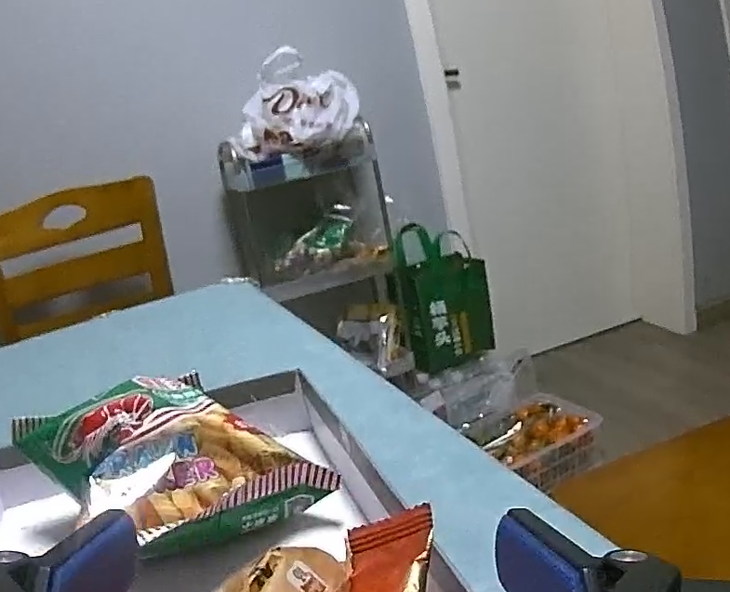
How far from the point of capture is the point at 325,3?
169.9 cm

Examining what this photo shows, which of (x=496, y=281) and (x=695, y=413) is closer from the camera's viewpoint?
(x=695, y=413)

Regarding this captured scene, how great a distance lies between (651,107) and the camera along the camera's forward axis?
216.7cm

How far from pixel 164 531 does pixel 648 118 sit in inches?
91.24

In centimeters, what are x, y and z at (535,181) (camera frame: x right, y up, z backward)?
(54.9, 37.2, -217.7)

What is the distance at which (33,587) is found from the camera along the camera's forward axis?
0.090 metres

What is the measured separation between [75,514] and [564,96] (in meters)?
2.158

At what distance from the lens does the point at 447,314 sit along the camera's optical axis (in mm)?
1794

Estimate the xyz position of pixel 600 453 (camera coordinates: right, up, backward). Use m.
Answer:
(0.618, -0.401, -1.706)

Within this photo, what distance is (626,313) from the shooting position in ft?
8.088

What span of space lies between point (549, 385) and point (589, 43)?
1.160 metres

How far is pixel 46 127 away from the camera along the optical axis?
4.958 feet

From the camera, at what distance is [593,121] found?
2237 mm

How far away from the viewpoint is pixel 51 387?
57.4cm

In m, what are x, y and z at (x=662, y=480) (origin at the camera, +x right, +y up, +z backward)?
(0.387, -0.229, -0.816)

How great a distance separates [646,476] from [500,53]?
156.1cm

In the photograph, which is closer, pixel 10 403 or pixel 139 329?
pixel 10 403

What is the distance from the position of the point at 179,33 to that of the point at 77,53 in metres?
0.253

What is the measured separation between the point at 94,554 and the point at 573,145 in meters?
2.304

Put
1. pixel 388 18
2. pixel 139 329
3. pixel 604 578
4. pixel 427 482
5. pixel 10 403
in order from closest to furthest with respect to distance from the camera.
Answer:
pixel 604 578 → pixel 427 482 → pixel 10 403 → pixel 139 329 → pixel 388 18

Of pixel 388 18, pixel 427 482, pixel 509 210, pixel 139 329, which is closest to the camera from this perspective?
pixel 427 482

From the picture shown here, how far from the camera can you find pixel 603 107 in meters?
2.243

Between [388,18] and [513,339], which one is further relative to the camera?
[513,339]
